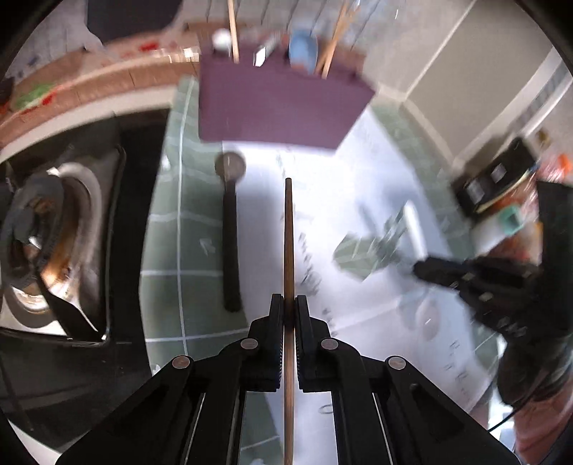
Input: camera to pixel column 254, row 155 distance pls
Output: The camera is separated from pixel column 254, row 155 by 23 cm.
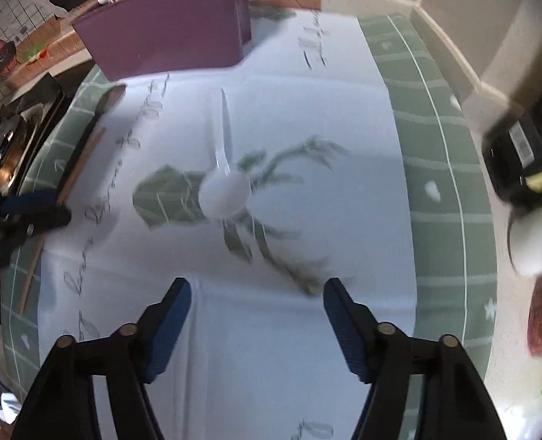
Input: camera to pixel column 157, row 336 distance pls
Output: The camera is separated from pixel column 157, row 336 by 7 cm.
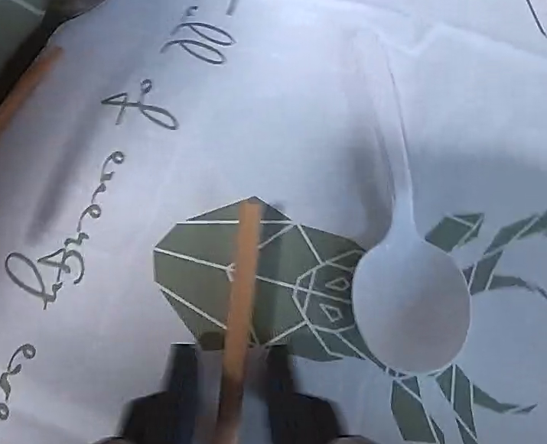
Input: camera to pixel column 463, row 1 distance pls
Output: The camera is separated from pixel column 463, row 1 by 19 cm.
